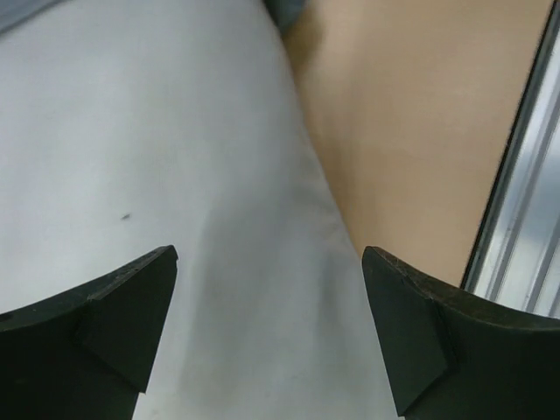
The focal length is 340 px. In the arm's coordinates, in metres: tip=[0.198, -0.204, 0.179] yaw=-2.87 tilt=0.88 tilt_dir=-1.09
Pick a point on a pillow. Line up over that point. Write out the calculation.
Pillow: pixel (152, 130)
Where the gripper would land: (303, 234)
Gap right in the image ≈ -0.076 m
Gap up in the image ≈ 0.063 m
Image right, in the arm's axes = (cos(yaw), sin(yaw)) = (cos(-2.87), sin(-2.87)) = (-0.963, -0.268)
Image up, in the arm's axes = (-sin(yaw), cos(yaw)) = (0.268, -0.963)
Move = gap right · image right + gap up · image up = -0.076 · (-0.963, -0.268) + 0.063 · (0.268, -0.963) = (0.090, -0.040) m
Goal = tip + move = (0.198, -0.204) + (0.090, -0.040) = (0.288, -0.244) m
Distance to move = √(0.090² + (-0.040)²) = 0.098 m
Lined up before moving (within 0.02 m)? 0.098 ≥ 0.02, so no
